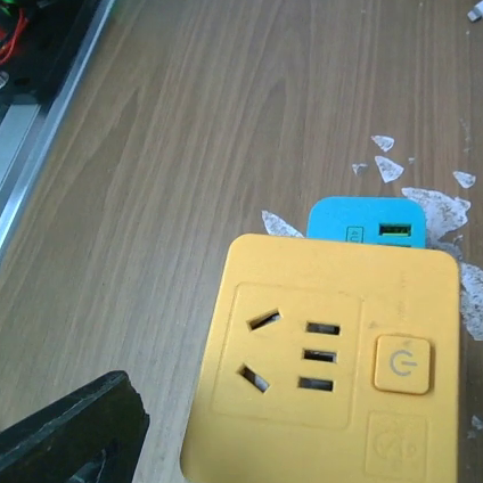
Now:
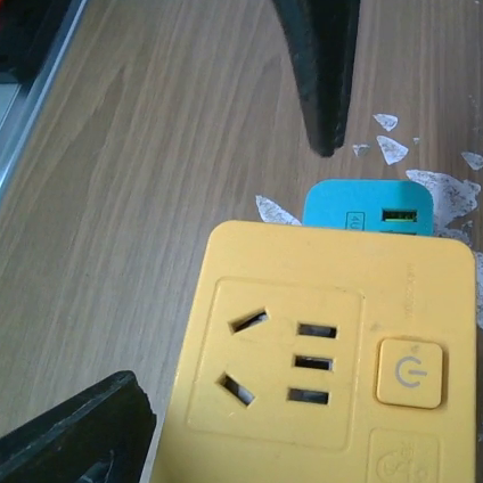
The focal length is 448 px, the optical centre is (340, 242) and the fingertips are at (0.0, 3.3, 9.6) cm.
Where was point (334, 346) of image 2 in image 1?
[337, 342]
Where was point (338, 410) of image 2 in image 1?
[341, 396]
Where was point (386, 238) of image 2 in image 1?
[383, 250]
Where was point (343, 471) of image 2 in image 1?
[345, 446]
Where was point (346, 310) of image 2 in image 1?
[348, 311]
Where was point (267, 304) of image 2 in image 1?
[279, 306]
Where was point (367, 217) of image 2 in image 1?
[365, 231]
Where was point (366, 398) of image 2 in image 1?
[365, 385]
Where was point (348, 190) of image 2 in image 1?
[348, 206]
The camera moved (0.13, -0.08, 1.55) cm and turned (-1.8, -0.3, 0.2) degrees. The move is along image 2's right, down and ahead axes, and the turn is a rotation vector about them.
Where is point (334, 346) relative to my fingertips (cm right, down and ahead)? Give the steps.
Match in image 1: (337, 342)
Lens distortion: small
With the camera's turn undone = (337, 342) rotated by (1.8, 0.3, -0.2) degrees = (340, 327)
Parallax in y = 327 - 346 = -19 px
Pixels from centre = 327 - 242 = 85 px
Depth = (focal length * move down - pixels from centre * move ahead) / parallax = (448 * (-0.08) - 85 * 1.55) / (-19) = (-35.84 - 131.75) / (-19) = -167.59 / (-19) = 8.8 cm
Right of the camera = (x - centre x) * depth / focal length = (334 - 340) * 8.8 / 448 = -0.1 cm
Down from the camera = (y - centre y) * depth / focal length = (346 - 242) * 8.8 / 448 = 2.0 cm
Offset = (right, down, depth) - fingertips = (-0.1, 2.0, 8.8) - (0.0, 3.3, 9.6) = (-0.1, -1.3, -0.8) cm
If I closed now, would that point be between the fingertips? maybe
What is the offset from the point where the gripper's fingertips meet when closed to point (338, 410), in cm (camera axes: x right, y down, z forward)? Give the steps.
Match in image 1: (341, 396)
Lens distortion: small
With the camera's turn undone = (341, 396) rotated by (1.8, 0.3, -0.2) degrees = (344, 380)
Parallax in y = 380 - 410 = -30 px
Pixels from centre = 380 - 242 = 138 px
Depth = (focal length * move down - pixels from centre * move ahead) / parallax = (448 * (-0.08) - 138 * 1.55) / (-30) = (-35.84 - 213.9) / (-30) = -249.74 / (-30) = 8.3 cm
Right of the camera = (x - centre x) * depth / focal length = (338 - 340) * 8.3 / 448 = 0.0 cm
Down from the camera = (y - centre y) * depth / focal length = (410 - 242) * 8.3 / 448 = 3.1 cm
Offset = (right, down, depth) - fingertips = (0.0, 3.1, 8.3) - (0.0, 3.3, 9.6) = (0.0, -0.2, -1.3) cm
If I closed now, would that point be between the fingertips? yes
